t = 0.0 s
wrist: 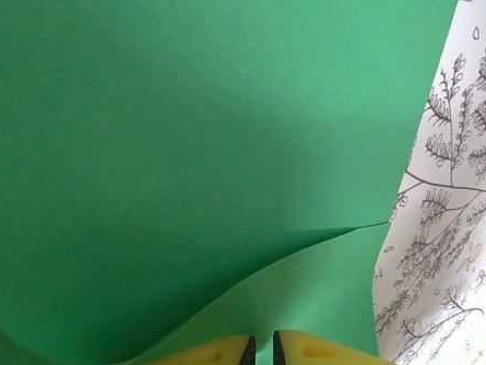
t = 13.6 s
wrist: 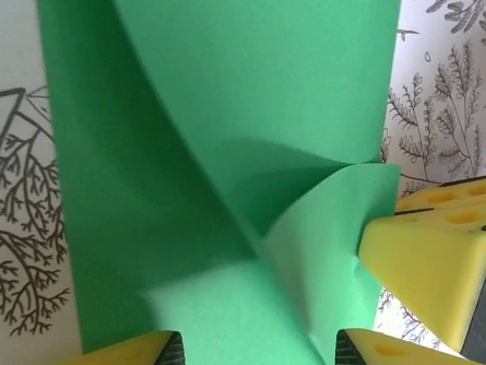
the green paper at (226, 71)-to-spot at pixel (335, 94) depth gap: 2.3 cm
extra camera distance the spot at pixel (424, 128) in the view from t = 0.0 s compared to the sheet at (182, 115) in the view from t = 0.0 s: 4.4 cm
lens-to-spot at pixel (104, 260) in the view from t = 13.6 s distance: 8.3 cm
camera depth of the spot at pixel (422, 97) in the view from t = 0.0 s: 10.1 cm
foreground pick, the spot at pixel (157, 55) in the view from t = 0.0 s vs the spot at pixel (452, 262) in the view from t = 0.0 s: the spot at pixel (157, 55) in the view from t = 0.0 s
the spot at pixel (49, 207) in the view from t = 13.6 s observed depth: 7.4 cm
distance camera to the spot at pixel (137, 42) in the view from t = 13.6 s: 7.7 cm
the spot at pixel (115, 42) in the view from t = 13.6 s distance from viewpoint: 7.5 cm
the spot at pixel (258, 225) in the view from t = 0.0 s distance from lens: 8.1 cm
